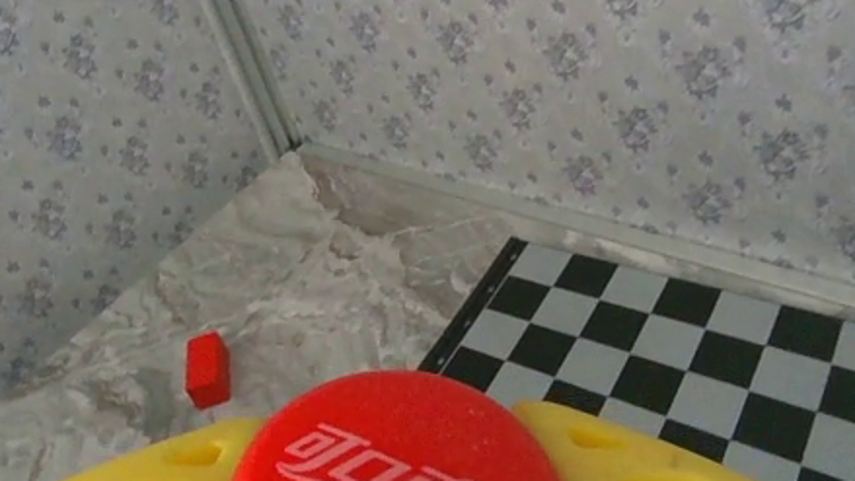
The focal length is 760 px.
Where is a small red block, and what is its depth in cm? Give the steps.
Position in the image: (207, 349)
Edges: (207, 333), (207, 407)
Size in the image = 407 − 333 = 74 px
True size ≈ 6.4 cm
Distance from the camera = focal length × true size / size in the image = 760 × 6.4 / 74 = 65.7 cm
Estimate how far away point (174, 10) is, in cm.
86.1
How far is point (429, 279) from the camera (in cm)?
71.1
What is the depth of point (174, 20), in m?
0.86
